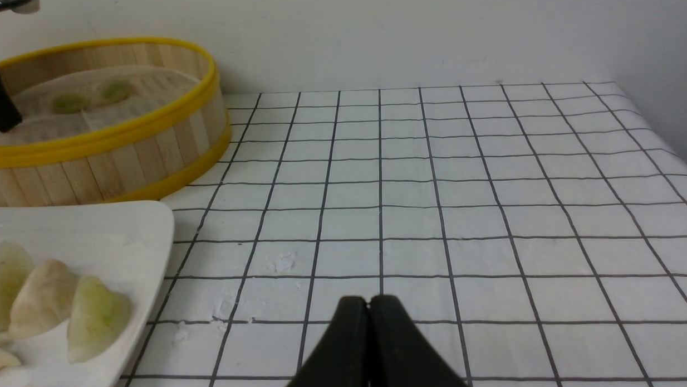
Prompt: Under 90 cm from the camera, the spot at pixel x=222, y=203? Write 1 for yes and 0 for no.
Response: 1

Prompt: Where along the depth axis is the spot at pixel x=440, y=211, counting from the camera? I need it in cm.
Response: I'd say 38.6 cm.

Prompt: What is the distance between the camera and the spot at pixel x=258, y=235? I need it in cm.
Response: Maybe 38.0 cm.

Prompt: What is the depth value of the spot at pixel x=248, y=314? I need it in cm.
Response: Roughly 31.4 cm.

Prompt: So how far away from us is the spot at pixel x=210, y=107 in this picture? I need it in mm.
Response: About 456 mm from the camera.

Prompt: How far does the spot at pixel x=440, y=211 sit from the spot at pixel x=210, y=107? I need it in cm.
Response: I'd say 22.5 cm.

